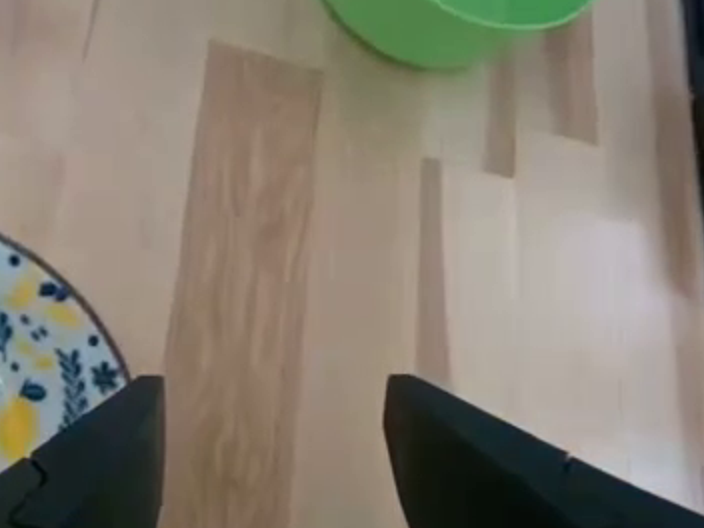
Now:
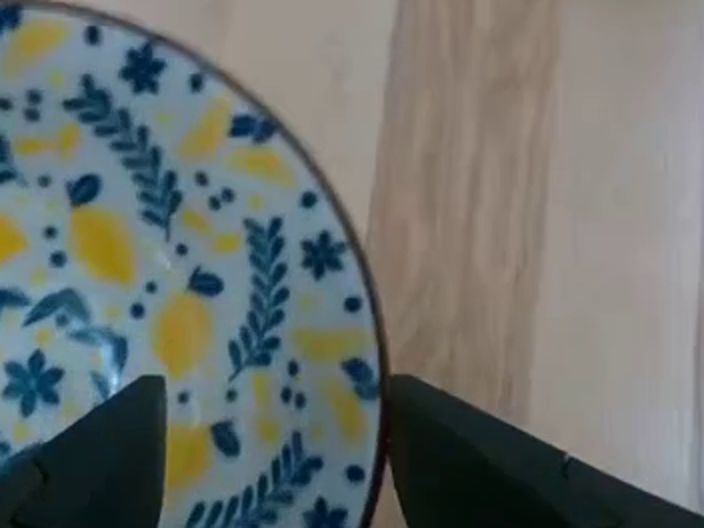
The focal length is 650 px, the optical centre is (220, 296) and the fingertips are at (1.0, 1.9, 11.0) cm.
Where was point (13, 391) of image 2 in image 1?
out of view
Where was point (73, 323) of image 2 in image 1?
out of view
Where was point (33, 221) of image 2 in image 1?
out of view
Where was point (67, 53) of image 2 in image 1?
out of view
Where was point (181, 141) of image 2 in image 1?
[6, 295]
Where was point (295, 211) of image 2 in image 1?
[86, 346]
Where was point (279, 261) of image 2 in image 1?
[79, 379]
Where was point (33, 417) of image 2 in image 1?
out of view
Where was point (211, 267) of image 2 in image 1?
[36, 379]
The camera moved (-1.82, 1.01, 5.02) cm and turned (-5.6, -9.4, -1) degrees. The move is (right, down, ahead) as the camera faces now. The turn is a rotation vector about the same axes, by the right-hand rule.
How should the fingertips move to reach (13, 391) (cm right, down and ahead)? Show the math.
Match in image 1: out of view, so can't triangulate
Depth ≈ 12.5 cm
Right of the camera = (x - centre x) × depth / focal length = (13 - 220) × 12.5 / 650 = -4.0 cm
Down from the camera = (y - centre y) × depth / focal length = (391 - 296) × 12.5 / 650 = 1.8 cm
Offset = (right, down, depth) - fingertips = (-4.0, 1.8, 12.5) - (1.0, 1.9, 11.0) = (-5.0, -0.1, 1.5) cm
Between the fingers? no
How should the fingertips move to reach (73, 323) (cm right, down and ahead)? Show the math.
Match in image 1: out of view, so can't triangulate
Depth ≈ 12.5 cm
Right of the camera = (x - centre x) × depth / focal length = (73 - 220) × 12.5 / 650 = -2.8 cm
Down from the camera = (y - centre y) × depth / focal length = (323 - 296) × 12.5 / 650 = 0.5 cm
Offset = (right, down, depth) - fingertips = (-2.8, 0.5, 12.5) - (1.0, 1.9, 11.0) = (-3.8, -1.4, 1.5) cm
Between the fingers? no
